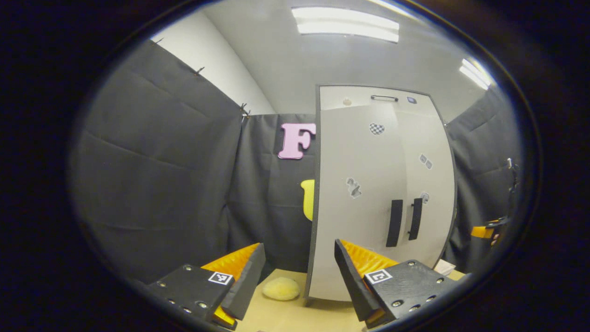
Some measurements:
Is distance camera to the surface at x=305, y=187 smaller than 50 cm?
no
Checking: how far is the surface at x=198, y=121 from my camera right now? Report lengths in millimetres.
Close to 785 mm.
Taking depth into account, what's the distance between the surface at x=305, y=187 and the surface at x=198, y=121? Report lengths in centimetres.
Somewhere around 88.3 cm.
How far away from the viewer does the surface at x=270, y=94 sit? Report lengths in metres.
Roughly 2.607 m from the viewpoint.
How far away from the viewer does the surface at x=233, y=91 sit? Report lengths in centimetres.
Looks like 164.2 cm.
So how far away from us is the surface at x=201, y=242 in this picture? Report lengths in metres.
0.646 m, roughly.
